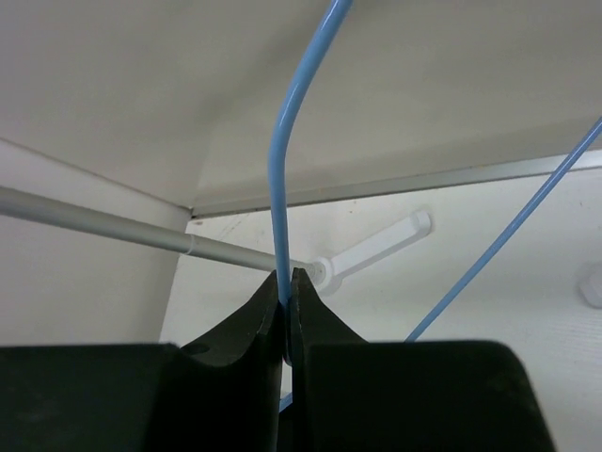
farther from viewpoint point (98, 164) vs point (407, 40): point (98, 164)
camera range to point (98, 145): 66 centimetres
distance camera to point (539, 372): 37 centimetres
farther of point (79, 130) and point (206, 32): point (79, 130)
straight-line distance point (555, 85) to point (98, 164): 78 centimetres
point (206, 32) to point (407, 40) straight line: 18 centimetres
